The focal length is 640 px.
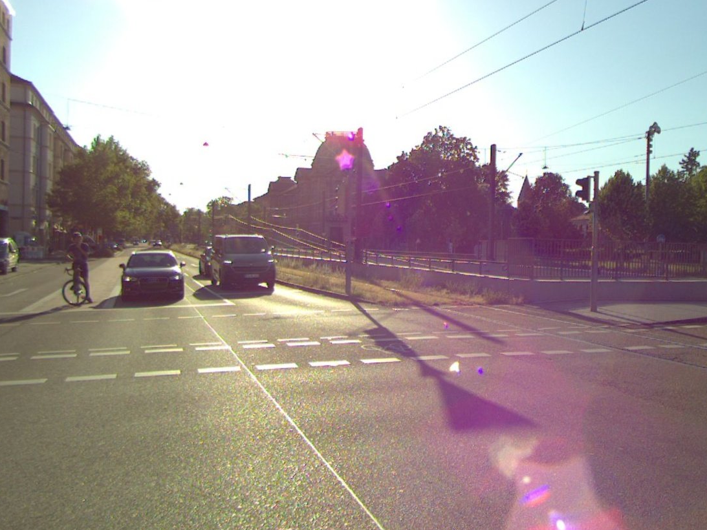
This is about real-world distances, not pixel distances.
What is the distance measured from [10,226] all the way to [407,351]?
7091cm

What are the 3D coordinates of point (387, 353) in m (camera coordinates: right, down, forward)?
(0.50, 1.19, 9.01)

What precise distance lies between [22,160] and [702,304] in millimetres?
70530

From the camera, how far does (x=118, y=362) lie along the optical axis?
325 inches

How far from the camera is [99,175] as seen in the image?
69.9 meters

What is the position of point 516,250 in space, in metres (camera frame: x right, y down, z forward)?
(4.82, -0.41, 18.33)

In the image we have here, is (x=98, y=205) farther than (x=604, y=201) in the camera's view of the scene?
Yes

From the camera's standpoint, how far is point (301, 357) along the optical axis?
8816 millimetres

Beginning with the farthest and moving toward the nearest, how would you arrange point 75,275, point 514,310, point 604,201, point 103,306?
point 604,201 > point 75,275 > point 103,306 > point 514,310

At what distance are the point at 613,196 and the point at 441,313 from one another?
3906cm

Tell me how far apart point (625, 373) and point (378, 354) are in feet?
10.8

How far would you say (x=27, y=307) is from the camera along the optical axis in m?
16.4

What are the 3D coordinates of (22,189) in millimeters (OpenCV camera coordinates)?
(-34417, -7693, 69948)

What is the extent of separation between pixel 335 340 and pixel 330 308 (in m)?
5.26

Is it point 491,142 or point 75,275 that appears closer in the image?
point 75,275

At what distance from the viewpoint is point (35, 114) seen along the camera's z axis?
74253 millimetres

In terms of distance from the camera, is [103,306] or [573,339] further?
[103,306]

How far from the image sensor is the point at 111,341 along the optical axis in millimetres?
10430

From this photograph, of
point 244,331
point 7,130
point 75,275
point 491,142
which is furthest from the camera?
point 7,130

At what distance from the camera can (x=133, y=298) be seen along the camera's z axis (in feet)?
62.0

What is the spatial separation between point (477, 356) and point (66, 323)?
8.52 metres

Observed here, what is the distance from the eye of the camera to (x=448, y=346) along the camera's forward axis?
9508 millimetres

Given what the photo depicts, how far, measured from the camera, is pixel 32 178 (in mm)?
73733
